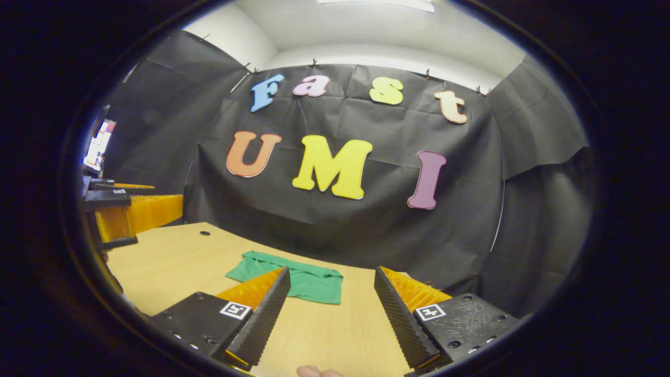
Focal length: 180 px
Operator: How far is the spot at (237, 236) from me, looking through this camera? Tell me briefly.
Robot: It's about 782 mm away.
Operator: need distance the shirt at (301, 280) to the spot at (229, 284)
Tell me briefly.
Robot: Around 253 mm.
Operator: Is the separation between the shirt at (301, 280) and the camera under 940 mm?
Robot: Yep
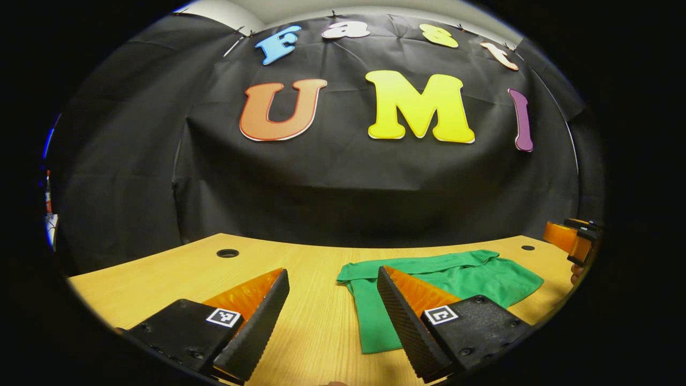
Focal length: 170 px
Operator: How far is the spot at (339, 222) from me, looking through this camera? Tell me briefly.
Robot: It's about 491 mm away.
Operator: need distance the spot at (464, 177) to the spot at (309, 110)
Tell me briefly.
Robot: Around 560 mm.
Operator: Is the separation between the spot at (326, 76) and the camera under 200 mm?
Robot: Nope
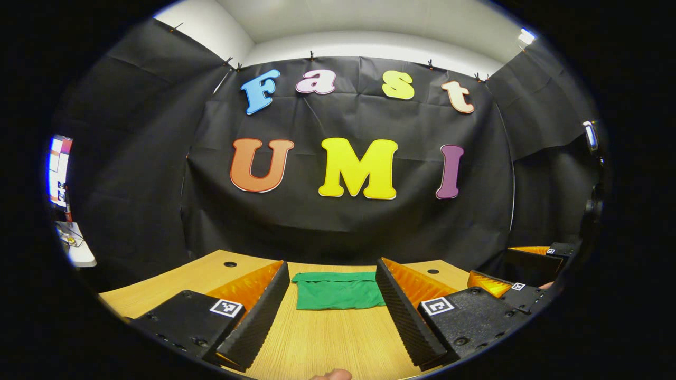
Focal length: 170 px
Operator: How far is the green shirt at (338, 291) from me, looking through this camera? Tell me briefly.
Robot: It's about 427 mm away.
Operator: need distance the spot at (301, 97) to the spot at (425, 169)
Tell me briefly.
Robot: Around 705 mm.
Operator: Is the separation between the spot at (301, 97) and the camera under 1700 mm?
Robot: Yep
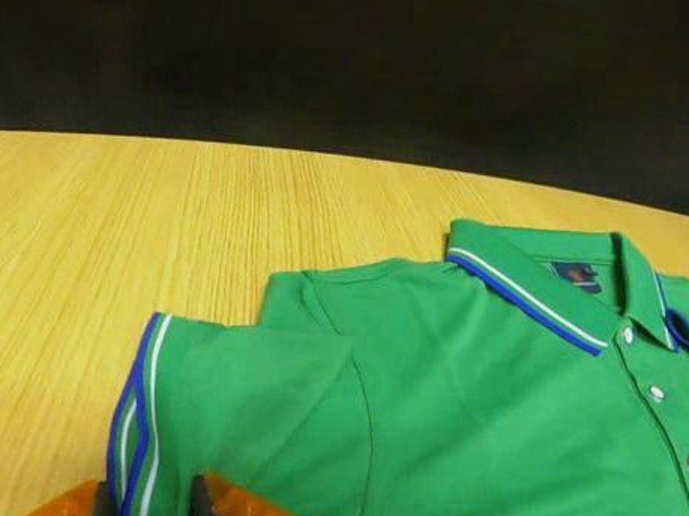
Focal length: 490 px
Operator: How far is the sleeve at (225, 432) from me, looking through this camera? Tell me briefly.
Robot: It's about 150 mm away.
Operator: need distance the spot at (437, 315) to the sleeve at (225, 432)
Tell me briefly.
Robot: Around 129 mm.
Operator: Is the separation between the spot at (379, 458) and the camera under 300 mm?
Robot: Yep
